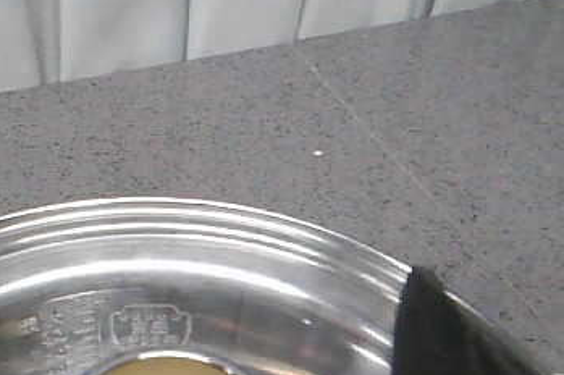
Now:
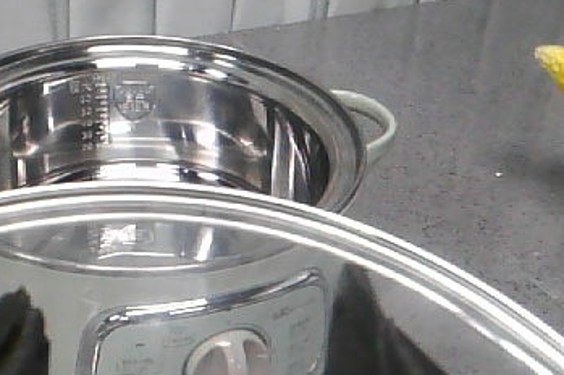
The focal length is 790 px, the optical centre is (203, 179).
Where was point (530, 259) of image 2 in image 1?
out of view
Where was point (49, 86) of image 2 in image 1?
out of view
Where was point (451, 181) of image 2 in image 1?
out of view
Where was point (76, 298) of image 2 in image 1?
out of view
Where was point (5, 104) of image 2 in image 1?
out of view
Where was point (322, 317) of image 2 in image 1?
out of view
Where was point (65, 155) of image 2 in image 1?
out of view
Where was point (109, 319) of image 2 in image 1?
out of view
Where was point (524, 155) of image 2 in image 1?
out of view
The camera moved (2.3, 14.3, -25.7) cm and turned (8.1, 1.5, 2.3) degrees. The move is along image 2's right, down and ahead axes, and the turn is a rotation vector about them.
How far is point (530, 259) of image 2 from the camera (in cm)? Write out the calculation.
Match in image 1: out of view, so can't triangulate
Depth: about 55.6 cm
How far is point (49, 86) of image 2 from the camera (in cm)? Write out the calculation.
Match in image 1: out of view, so can't triangulate
Depth: about 48.2 cm
